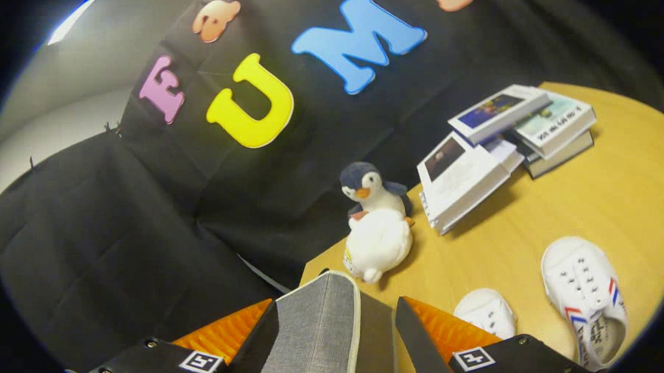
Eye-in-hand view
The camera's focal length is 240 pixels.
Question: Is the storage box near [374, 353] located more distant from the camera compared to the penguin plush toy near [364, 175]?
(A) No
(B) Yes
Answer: A

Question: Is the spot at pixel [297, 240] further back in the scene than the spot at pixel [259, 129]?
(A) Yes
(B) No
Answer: A

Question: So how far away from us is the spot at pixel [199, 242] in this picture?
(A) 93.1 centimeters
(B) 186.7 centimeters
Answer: A

